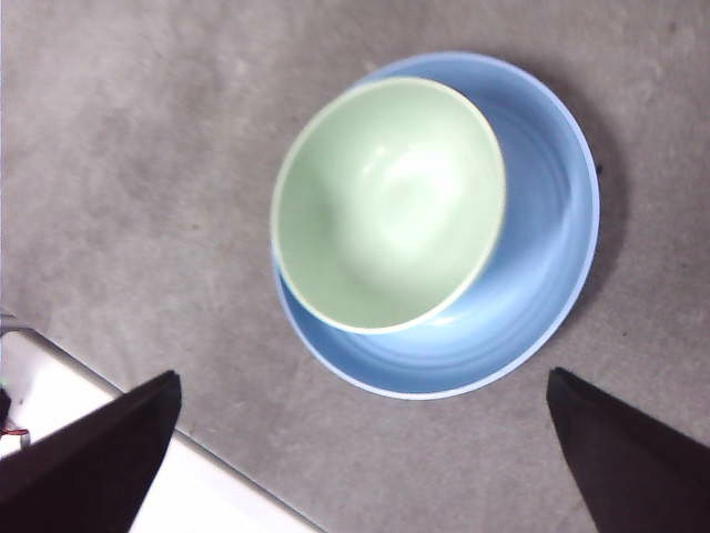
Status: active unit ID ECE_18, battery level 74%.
How much further from the lens than point column 591, row 426 is point column 398, row 485? Reply in plain English.
Estimated 19.6 cm.

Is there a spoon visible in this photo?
No, there is no spoon visible in the photo.

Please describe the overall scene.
A pale green bowl sits tilted inside a larger blue dish on a mottled grey surface. Two dark gripper fingers extend into view from the lower corners. Part of a white object is visible at the lower left.

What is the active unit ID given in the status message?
The active unit ID is ECE_18.

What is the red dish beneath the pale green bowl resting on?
The dish beneath the pale green bowl is blue rather than red, and it rests on a mottled grey surface.

